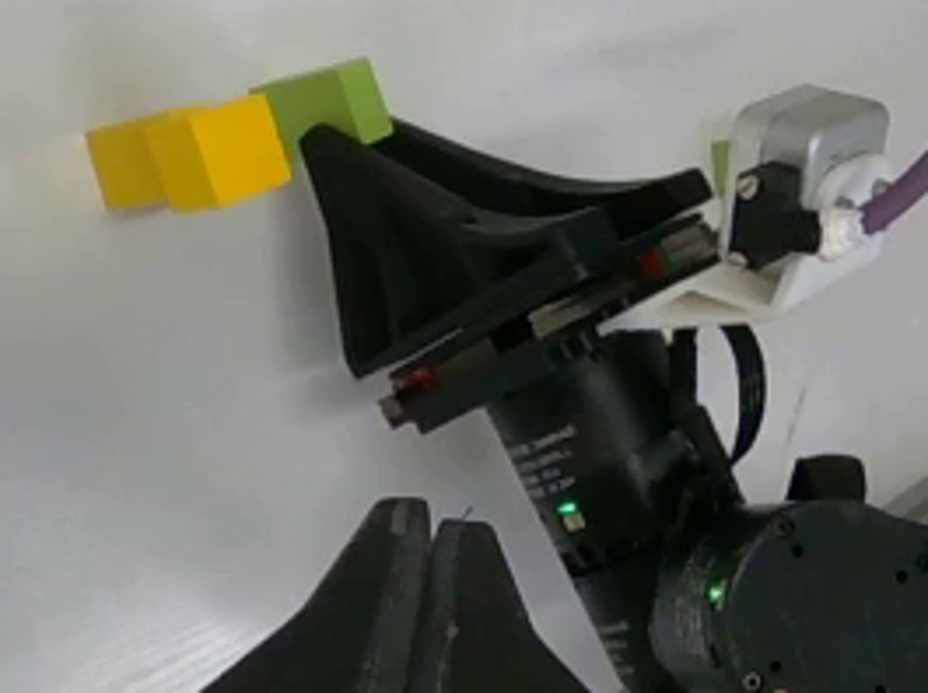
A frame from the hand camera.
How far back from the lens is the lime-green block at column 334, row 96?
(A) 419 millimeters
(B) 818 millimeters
(A)
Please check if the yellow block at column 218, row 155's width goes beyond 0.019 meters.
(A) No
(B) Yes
(B)
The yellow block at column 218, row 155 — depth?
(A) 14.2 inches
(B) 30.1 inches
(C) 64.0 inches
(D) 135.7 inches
(A)
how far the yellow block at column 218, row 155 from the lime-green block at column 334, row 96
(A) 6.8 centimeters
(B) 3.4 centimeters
(A)
